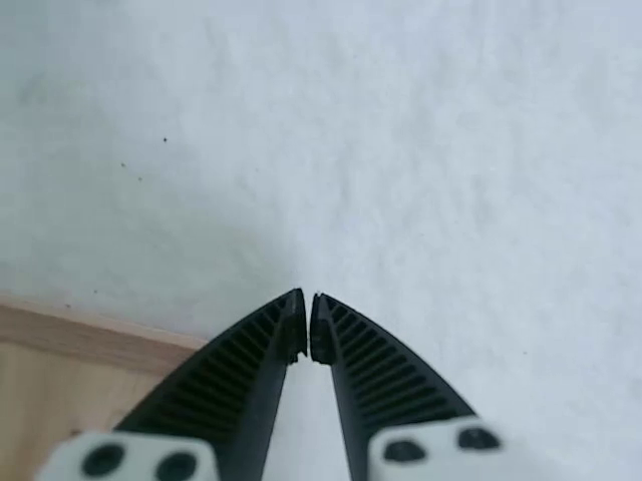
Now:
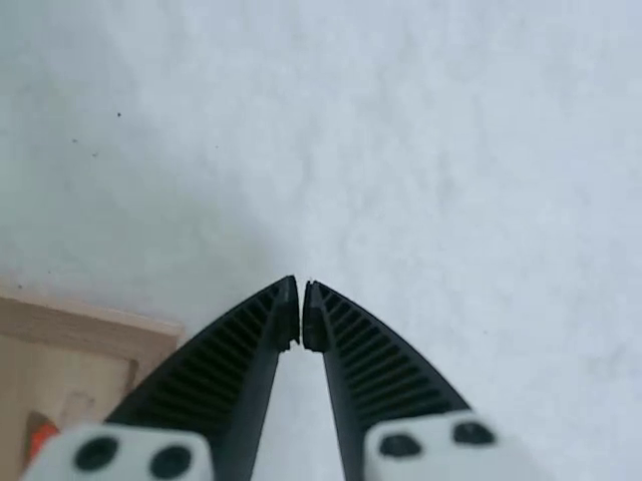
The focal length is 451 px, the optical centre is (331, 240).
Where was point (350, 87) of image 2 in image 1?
[386, 109]
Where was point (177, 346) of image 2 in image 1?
hidden
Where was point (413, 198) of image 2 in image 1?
[449, 217]
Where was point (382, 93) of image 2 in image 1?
[418, 114]
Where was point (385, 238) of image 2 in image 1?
[421, 257]
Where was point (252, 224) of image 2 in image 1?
[290, 244]
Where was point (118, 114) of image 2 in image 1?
[164, 139]
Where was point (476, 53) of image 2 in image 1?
[512, 73]
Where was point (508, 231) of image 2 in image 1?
[543, 249]
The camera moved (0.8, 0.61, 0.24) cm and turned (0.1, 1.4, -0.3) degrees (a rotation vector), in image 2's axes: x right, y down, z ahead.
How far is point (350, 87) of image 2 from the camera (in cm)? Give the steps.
In image 1: (386, 109)
Lens distortion: small
Corrected for the turn = (386, 109) rotated by (-0.1, -1.4, 0.3) degrees = (376, 110)
Shift in x = 376 − 350 = 26 px
Pixels from centre = 376 − 331 = 45 px
Depth = (focal length × move right − pixels from centre × move ahead) ÷ shift = (451 × 0.8 − 45 × 0.24) ÷ 26 = (360.8 − 10.8) ÷ 26 = 350 ÷ 26 = 13.5 cm
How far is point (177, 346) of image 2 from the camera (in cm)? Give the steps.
In image 1: hidden, so can't triangulate
Estimated depth ≈ 13.9 cm
